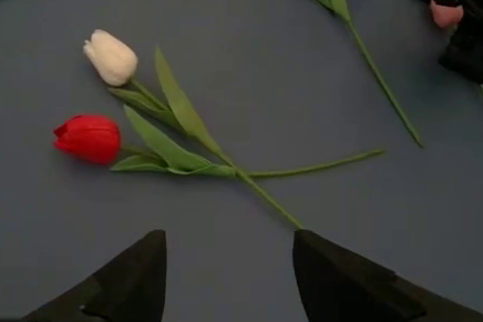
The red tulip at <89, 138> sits 9.9 inches from the camera.
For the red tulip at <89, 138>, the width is 1.8 inches.
